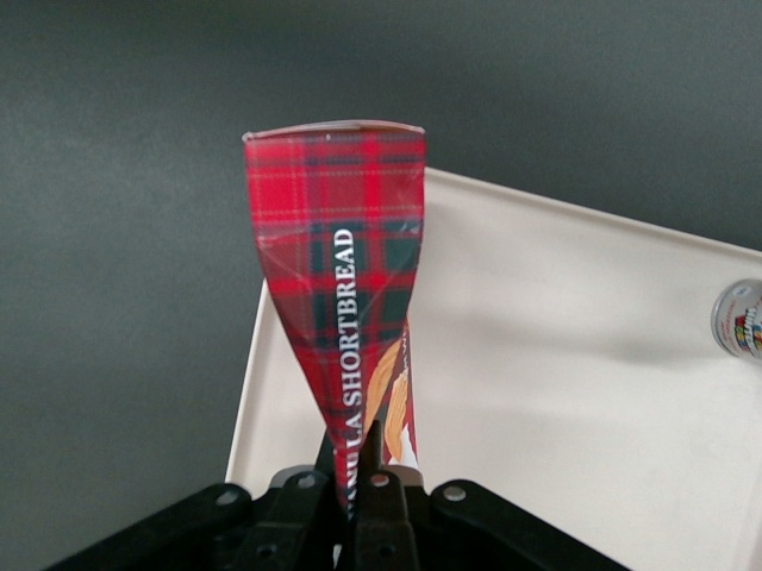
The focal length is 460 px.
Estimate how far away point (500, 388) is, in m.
0.29
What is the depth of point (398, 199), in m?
0.10
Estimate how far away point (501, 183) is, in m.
0.28
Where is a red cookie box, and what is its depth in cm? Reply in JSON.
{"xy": [339, 320], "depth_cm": 10.5}
